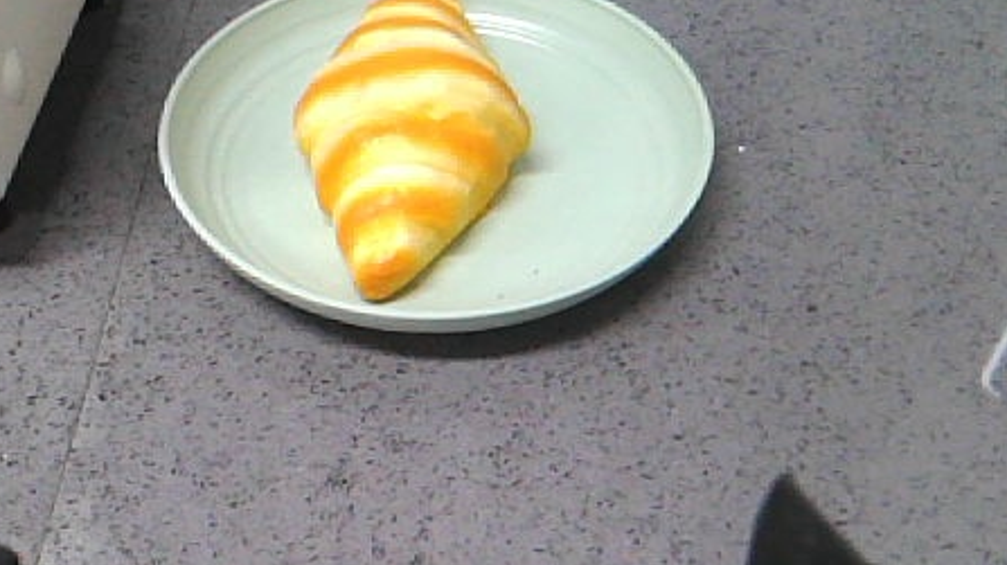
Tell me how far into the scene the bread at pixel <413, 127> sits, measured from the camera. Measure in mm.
approximately 370 millimeters
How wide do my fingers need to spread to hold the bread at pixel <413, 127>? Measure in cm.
approximately 7.4 centimeters
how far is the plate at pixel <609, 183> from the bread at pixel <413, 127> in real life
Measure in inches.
approximately 3.2 inches
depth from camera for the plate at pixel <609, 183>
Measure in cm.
approximately 40.3 centimeters
